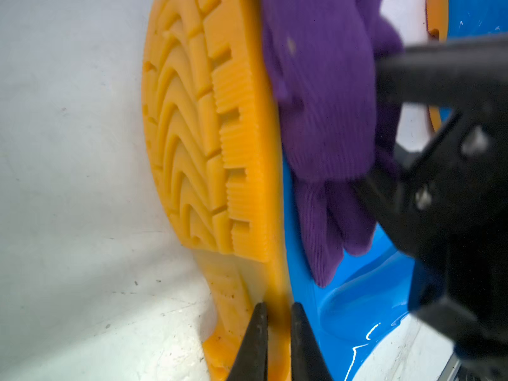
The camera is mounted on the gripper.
Please check if the fingers are aligned to the purple cloth at (321,98) within 3 centimeters. Answer yes or no. -> No.
